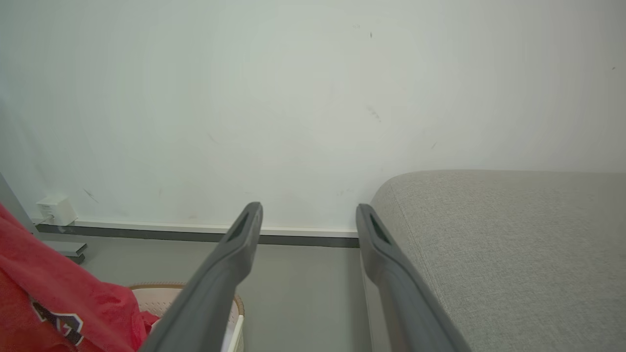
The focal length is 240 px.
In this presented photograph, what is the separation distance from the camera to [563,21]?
0.44 meters

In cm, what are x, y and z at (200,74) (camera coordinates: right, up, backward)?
(-26.8, 28.7, -56.4)

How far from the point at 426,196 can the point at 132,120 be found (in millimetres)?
743

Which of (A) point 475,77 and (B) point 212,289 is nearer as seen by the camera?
(B) point 212,289

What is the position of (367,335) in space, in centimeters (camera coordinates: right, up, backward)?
(12.4, -32.1, -54.0)

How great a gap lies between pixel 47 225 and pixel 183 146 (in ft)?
2.25

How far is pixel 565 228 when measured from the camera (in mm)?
284

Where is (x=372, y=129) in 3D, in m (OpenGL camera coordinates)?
(0.149, 0.162, -0.597)

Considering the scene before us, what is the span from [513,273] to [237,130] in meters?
0.61

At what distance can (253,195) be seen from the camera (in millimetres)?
720

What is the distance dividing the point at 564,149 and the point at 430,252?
0.58 m

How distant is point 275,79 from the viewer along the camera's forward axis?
557 millimetres

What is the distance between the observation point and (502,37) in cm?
47.4

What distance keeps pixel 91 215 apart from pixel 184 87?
2.042ft

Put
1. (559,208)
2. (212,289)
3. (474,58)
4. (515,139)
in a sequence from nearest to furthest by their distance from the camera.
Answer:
1. (212,289)
2. (559,208)
3. (474,58)
4. (515,139)

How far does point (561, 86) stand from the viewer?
50.3 cm

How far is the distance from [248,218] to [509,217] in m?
0.37

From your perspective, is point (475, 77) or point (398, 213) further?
point (475, 77)

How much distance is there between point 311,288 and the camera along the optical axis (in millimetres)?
658

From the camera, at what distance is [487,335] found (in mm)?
209

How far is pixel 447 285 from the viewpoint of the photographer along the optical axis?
26.4 cm

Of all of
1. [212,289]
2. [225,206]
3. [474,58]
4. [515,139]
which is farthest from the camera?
[225,206]

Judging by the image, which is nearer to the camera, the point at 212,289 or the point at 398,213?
the point at 212,289
